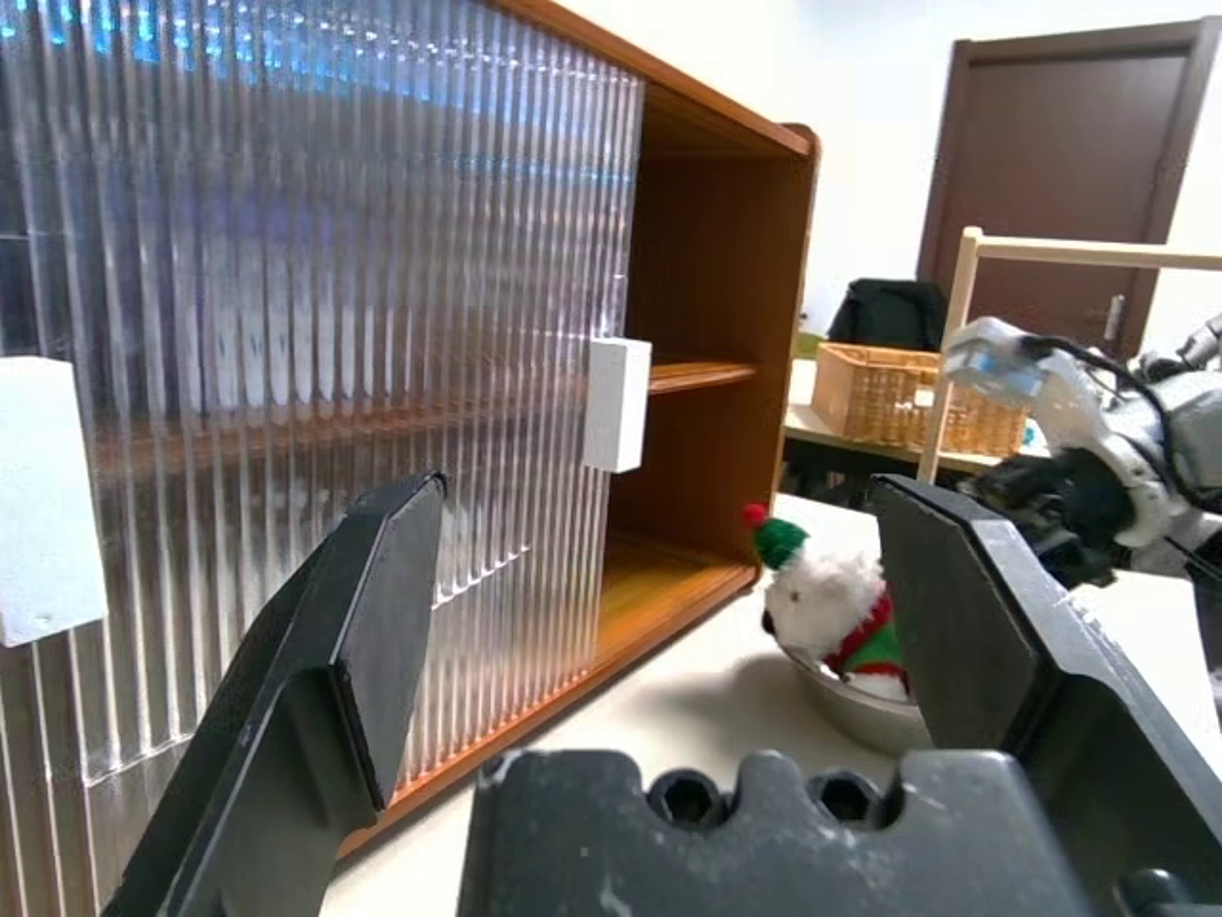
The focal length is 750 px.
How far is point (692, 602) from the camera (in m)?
0.481
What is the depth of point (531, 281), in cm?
28.8
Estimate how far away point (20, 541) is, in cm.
14.7
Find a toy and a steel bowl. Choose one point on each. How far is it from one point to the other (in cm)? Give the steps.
Toy: at (825, 600), depth ~ 39.3 cm
Steel bowl: at (884, 725), depth ~ 36.3 cm
Offset across the image ~ 5.9 cm
Depth offset = 39.3 - 36.3 = 3.0 cm
Total distance = sqrt(offset across the image**2 + depth offset**2) = sqrt(5.9**2 + 3.0**2) = 6.6 cm
